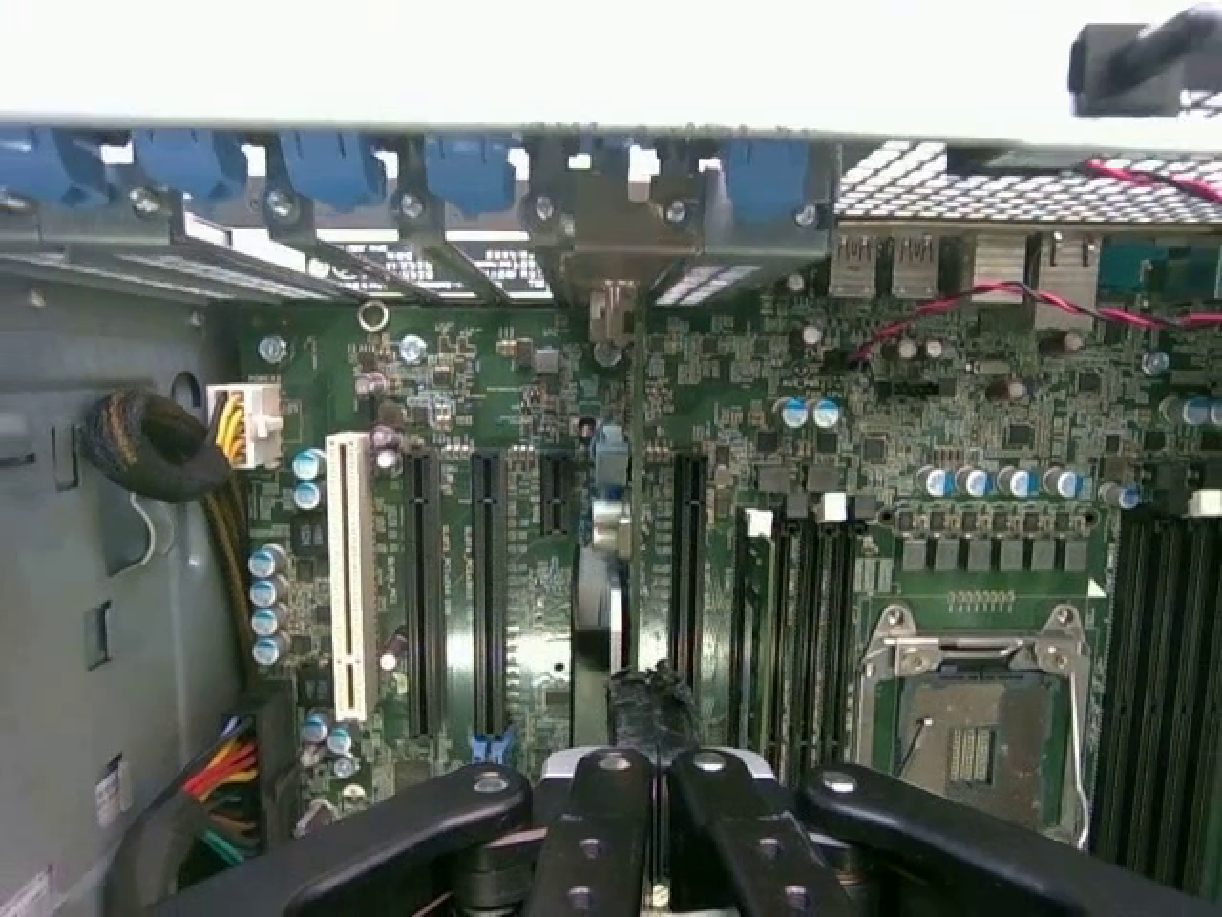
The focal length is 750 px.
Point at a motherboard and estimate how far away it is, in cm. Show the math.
Location: (867, 549)
Edges: (250, 523), (1122, 563)
Size in the image = √((1122 − 250)² + (563 − 523)²) = 873 px
Real size ≈ 27.6 cm
Distance = focal length × real size ÷ size in the image = 750 × 27.6 ÷ 873 = 23.7 cm
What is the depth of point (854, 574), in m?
0.237
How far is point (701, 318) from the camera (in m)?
0.227
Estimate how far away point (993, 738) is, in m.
0.244
